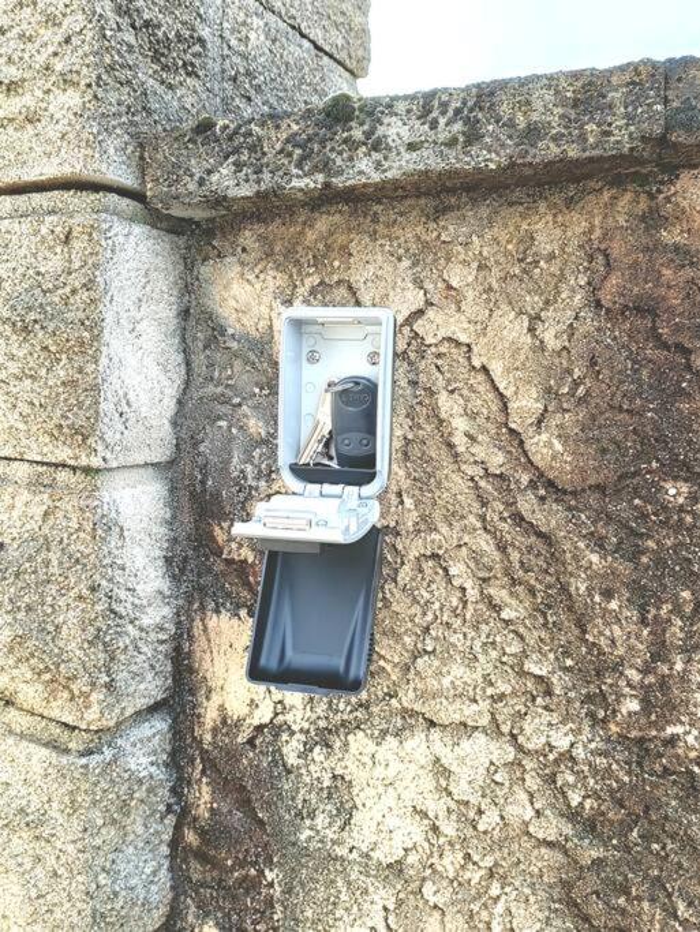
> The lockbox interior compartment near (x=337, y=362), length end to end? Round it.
Roughly 11 cm.
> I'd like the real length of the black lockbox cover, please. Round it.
Roughly 11 cm.
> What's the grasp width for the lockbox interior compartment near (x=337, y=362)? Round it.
Roughly 7 cm.
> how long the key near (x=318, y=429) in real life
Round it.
Roughly 5 cm.
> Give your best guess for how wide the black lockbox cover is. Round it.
Roughly 8 cm.
